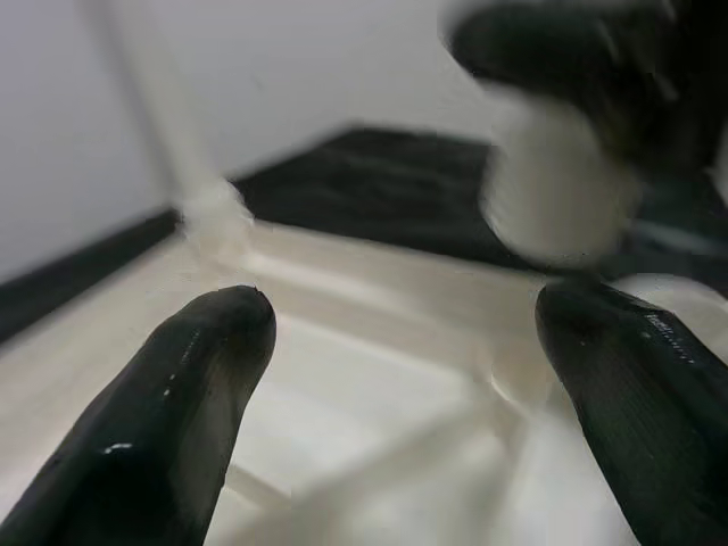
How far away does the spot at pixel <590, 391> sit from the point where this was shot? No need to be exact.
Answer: 8 cm
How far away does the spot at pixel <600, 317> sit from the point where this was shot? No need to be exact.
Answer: 8 cm
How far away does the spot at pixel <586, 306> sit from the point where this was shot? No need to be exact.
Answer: 8 cm
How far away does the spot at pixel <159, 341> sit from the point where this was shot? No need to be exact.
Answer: 7 cm
